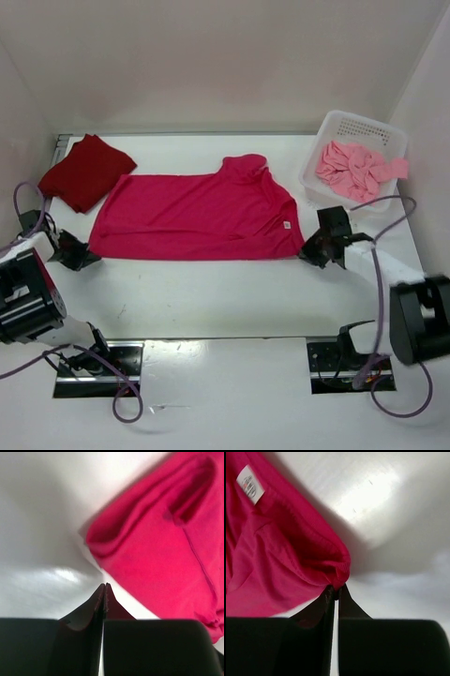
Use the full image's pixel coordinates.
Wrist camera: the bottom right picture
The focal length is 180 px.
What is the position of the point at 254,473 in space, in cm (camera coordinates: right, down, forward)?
(-6.8, -7.3, 14.9)

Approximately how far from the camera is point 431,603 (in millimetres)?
137

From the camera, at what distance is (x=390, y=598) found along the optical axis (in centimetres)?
15.3

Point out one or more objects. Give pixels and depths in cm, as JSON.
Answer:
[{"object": "small white tag", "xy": [250, 483], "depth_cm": 15.4}]

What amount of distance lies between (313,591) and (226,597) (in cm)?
15.8

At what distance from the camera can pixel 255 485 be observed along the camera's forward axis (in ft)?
0.498

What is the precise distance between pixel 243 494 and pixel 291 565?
0.076 metres

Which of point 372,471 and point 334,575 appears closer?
point 372,471

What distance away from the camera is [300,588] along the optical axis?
170 mm

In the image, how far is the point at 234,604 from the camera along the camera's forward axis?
0.825ft

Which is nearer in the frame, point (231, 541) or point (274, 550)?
point (274, 550)

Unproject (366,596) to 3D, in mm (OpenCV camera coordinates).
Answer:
(25, 29, 164)

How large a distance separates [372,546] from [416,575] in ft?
0.125

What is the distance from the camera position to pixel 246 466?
14.9 centimetres

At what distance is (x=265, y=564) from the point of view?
174 millimetres

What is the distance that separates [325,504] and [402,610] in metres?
0.107

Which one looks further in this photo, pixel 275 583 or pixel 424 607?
pixel 275 583

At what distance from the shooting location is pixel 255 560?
0.174 metres
